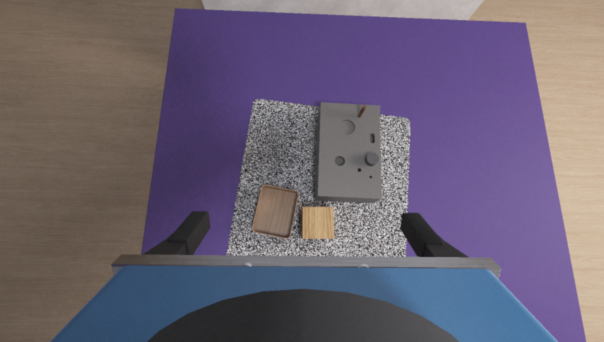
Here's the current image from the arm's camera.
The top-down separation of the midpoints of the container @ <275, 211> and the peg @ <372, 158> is 18.3 cm.
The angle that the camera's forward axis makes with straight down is 13 degrees.
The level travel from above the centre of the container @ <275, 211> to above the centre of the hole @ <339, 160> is 13.7 cm.
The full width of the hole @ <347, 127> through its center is 2.8 cm.
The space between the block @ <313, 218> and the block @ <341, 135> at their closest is 1.6 cm.
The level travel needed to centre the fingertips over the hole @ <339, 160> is 14.4 cm.
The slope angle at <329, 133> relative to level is 0 degrees.
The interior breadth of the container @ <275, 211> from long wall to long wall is 6.5 cm.
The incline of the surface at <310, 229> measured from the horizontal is 0 degrees.
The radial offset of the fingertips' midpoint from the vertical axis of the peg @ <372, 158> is 17.8 cm.
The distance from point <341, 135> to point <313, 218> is 15.3 cm.
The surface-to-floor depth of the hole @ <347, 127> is 0.5 cm.
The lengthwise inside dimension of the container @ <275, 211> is 8.3 cm.
